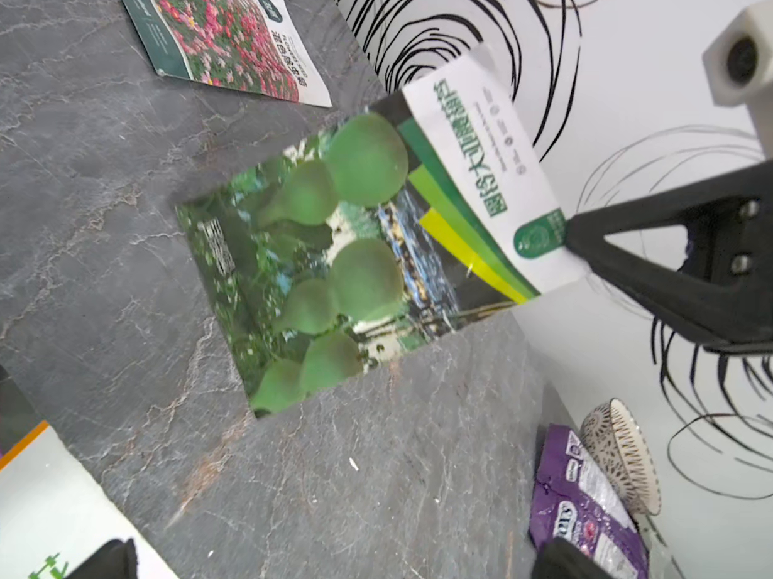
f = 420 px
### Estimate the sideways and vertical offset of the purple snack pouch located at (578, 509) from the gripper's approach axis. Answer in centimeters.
22.8 cm to the right, 24.2 cm down

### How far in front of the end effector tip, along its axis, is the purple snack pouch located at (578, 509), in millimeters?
208 mm

